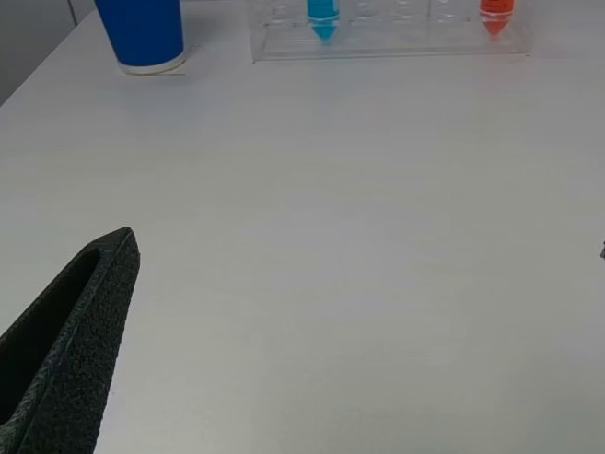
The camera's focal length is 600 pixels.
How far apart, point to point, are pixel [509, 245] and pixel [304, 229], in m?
About 0.113 m
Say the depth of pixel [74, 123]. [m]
About 0.465 m
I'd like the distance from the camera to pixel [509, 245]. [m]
About 0.316 m
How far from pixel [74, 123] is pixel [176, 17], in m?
About 0.130 m
